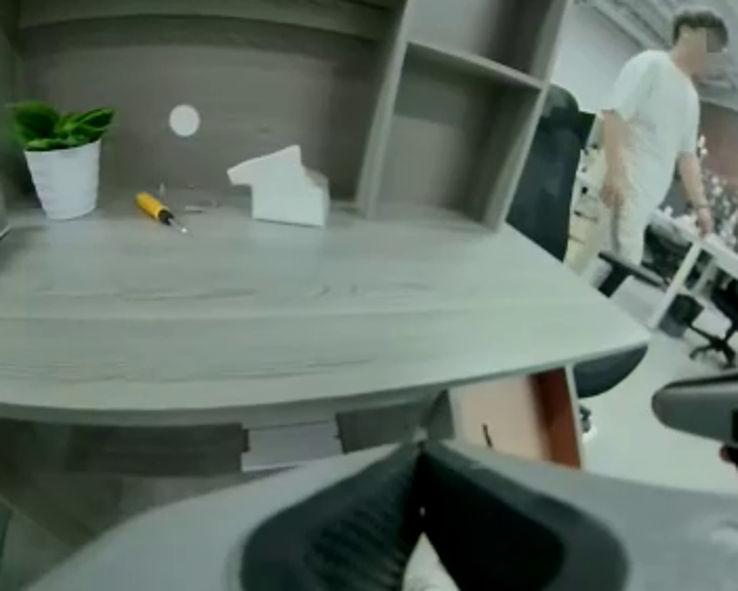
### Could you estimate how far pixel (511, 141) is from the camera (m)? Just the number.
0.505

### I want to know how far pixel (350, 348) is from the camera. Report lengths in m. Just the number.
0.256

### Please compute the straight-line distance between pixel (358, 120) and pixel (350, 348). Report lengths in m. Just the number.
0.437

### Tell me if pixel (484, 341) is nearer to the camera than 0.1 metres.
No

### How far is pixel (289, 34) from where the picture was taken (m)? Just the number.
0.421

